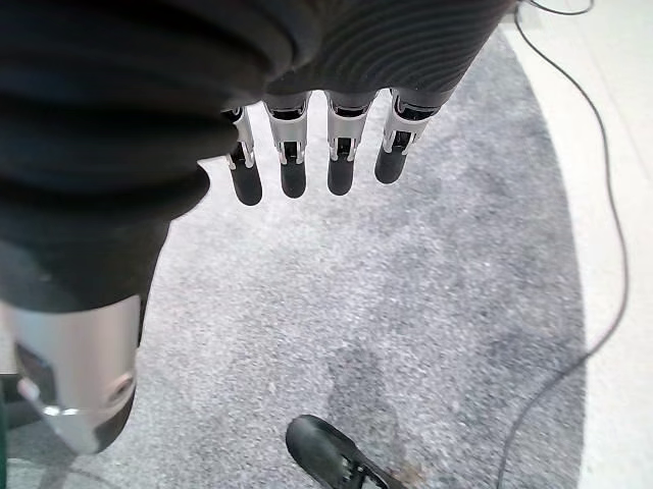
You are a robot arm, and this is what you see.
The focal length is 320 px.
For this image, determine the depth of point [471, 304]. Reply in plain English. Looks like 56.2 cm.
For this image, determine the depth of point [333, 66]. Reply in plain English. Looks like 8.3 cm.
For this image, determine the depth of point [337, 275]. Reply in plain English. Looks like 60.2 cm.
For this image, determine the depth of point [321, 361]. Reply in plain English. Looks like 54.1 cm.
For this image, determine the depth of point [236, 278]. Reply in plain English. Looks like 61.2 cm.
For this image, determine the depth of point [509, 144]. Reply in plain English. Looks like 71.2 cm.
